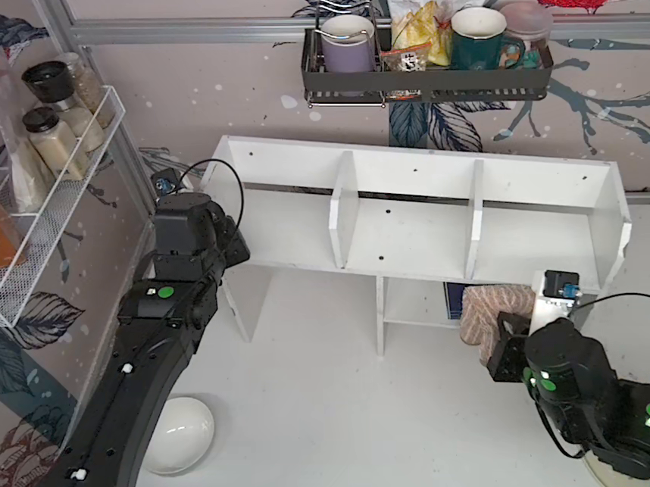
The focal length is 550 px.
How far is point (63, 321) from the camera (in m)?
0.952
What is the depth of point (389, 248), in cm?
83.5
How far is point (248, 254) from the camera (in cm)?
73.4
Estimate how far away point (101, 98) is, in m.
0.882
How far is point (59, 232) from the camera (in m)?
0.759
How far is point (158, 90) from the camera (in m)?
1.064
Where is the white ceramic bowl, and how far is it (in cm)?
(185, 435), 87.8 cm
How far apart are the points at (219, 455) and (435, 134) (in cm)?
74.7
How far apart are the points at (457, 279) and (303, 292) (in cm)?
40.8
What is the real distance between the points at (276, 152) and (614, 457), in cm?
59.0
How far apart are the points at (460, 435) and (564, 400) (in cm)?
40.3
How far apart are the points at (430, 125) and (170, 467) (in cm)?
80.0
